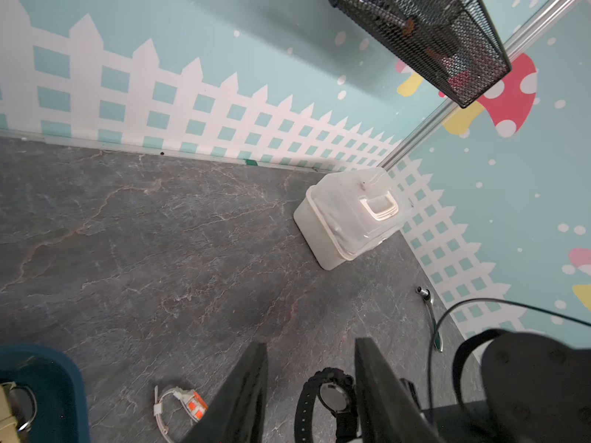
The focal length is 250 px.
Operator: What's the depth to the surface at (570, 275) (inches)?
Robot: 22.7 in
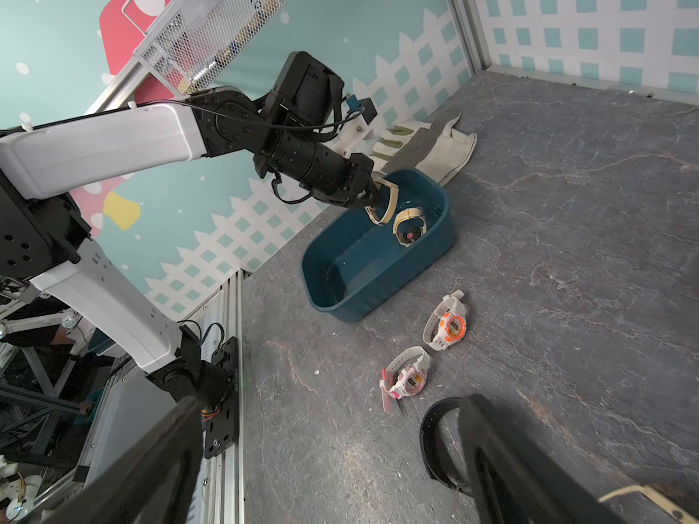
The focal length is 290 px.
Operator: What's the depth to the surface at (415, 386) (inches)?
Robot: 13.6 in
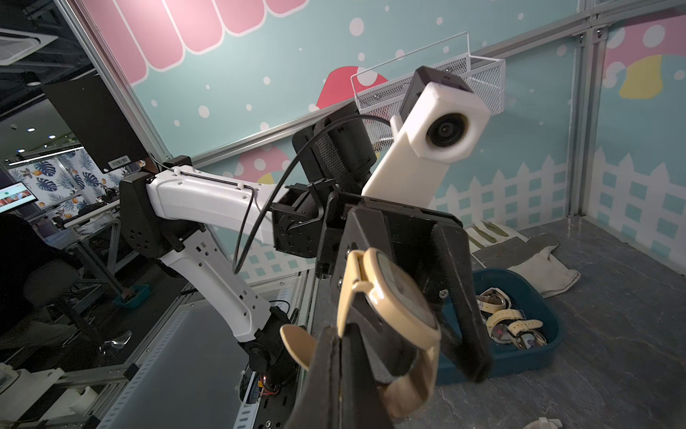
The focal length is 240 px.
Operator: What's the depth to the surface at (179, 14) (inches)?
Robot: 20.6 in
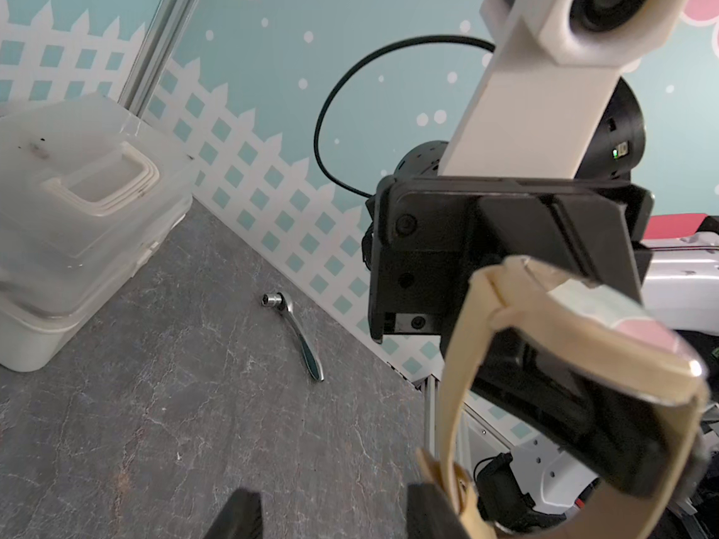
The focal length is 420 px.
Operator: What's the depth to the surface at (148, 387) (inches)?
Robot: 16.3 in
